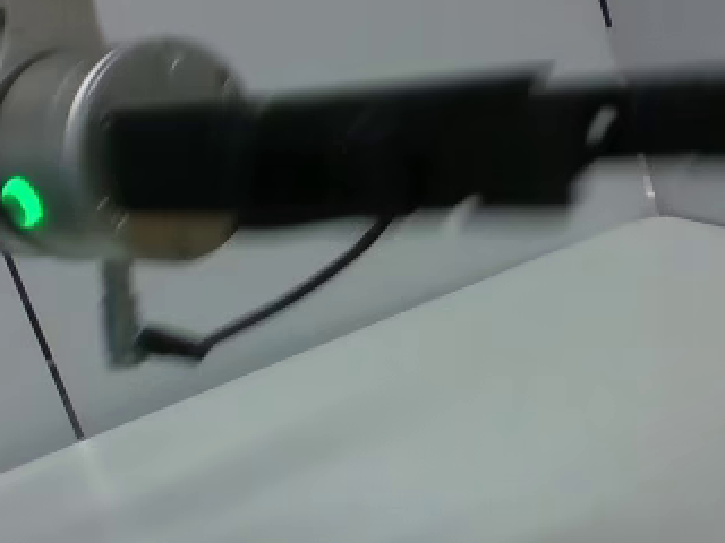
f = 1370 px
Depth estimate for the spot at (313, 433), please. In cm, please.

Approximately 70.8 centimetres

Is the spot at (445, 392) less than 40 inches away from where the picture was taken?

Yes

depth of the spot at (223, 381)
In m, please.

Approximately 0.847 metres

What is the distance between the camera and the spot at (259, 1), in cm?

Approximately 80.8 centimetres

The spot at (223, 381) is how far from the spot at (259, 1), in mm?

Approximately 231 millimetres

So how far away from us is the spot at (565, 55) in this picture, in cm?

Approximately 87.3 centimetres

